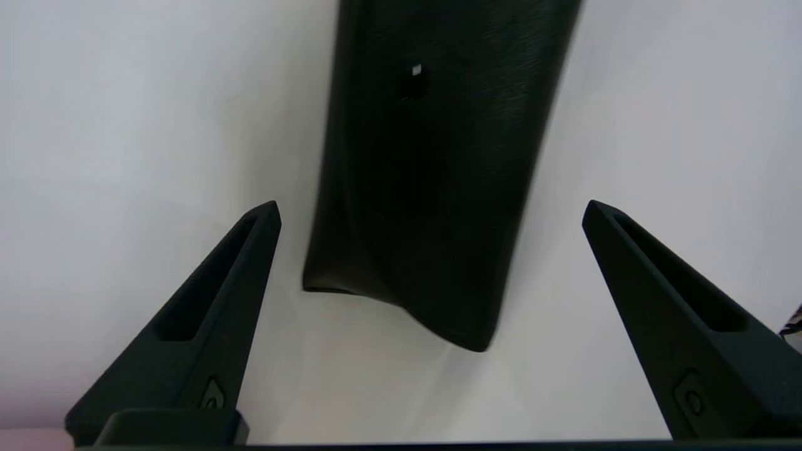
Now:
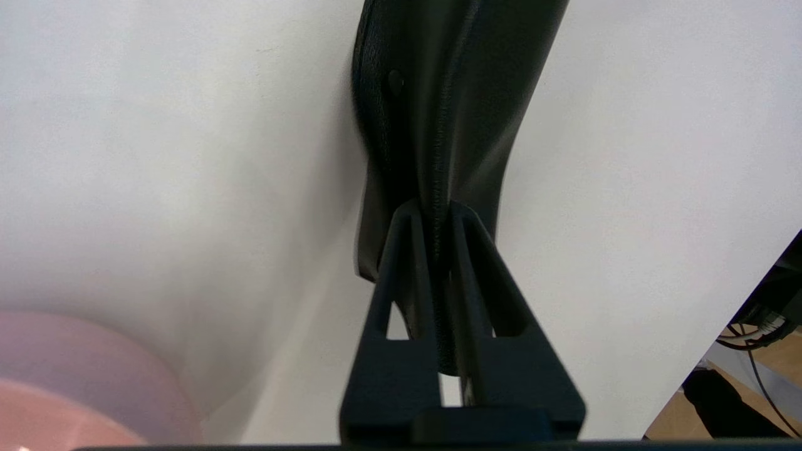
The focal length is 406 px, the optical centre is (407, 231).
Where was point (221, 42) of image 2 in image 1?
[169, 102]
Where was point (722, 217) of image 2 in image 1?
[770, 225]
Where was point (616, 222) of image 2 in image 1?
hidden
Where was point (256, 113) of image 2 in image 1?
[223, 177]
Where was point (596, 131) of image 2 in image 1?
[623, 149]
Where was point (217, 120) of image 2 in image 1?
[178, 191]
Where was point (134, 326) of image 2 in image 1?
hidden
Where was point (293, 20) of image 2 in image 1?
[252, 65]
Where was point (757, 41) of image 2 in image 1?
out of view
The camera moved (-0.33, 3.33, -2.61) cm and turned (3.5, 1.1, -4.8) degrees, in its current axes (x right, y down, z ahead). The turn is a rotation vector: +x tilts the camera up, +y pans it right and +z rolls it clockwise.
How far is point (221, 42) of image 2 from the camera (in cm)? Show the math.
Same point in image 1: (169, 102)
Lens distortion: small
With the camera's turn undone = (169, 102) rotated by (-3.5, -1.1, 4.8) degrees = (174, 108)
Parallax in y = 108 − 42 = 66 px
Pixels from centre = 108 − 231 = -123 px
Depth = (focal length × move down − pixels from centre × move ahead) ÷ parallax = (406 × 3.33 − (-123) × (-2.61)) ÷ 66 = (1351.98 − 321.03) ÷ 66 = 1030.95 ÷ 66 = 15.6 cm
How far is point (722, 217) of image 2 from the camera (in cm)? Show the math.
Same point in image 1: (770, 225)
Lens distortion: small
With the camera's turn undone = (770, 225) rotated by (-3.5, -1.1, 4.8) degrees = (756, 279)
Parallax in y = 279 − 217 = 62 px
Pixels from centre = 279 − 231 = 48 px
Depth = (focal length × move down − pixels from centre × move ahead) ÷ parallax = (406 × 3.33 − 48 × (-2.61)) ÷ 62 = (1351.98 − (-125.28)) ÷ 62 = 1477.26 ÷ 62 = 23.8 cm
